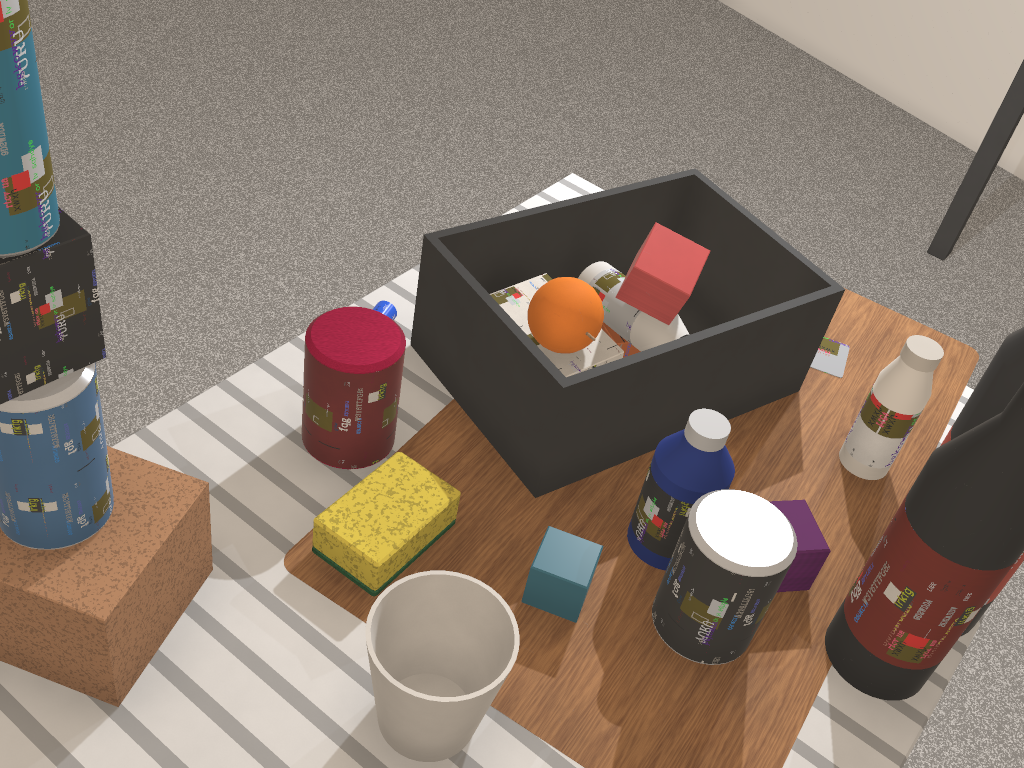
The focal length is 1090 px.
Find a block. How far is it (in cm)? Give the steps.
Position in the image: (663, 274)
Endpoints: (644, 312), (682, 236)
Size in the image = √((682 − 644)² + (312 − 236)²) = 85 px
Real size ≈ 7.0 cm
Distance = focal length × real size / size in the image = 1090 × 7.0 / 85 = 89.8 cm
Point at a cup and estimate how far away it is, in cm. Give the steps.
Position in the image: (438, 658)
Endpoints: (433, 571), (458, 751)
Size in the image = √((458 − 433)² + (751 − 571)²) = 182 px
Real size ≈ 11.3 cm
Distance = focal length × real size / size in the image = 1090 × 11.3 / 182 = 67.7 cm
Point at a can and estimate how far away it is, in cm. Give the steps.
Position in the image: (723, 575)
Endpoints: (681, 655), (760, 497)
Size in the image = √((760 − 681)² + (655 − 497)²) = 177 px
Real size ≈ 12.5 cm
Distance = focal length × real size / size in the image = 1090 × 12.5 / 177 = 77.0 cm
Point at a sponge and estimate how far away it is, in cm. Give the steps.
Position in the image: (385, 522)
Endpoints: (334, 567), (435, 475)
Size in the image = √((435 − 334)² + (567 − 475)²) = 137 px
Real size ≈ 10.0 cm
Distance = focal length × real size / size in the image = 1090 × 10.0 / 137 = 79.6 cm
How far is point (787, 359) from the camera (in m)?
0.95
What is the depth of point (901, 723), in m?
0.76
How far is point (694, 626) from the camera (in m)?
0.74
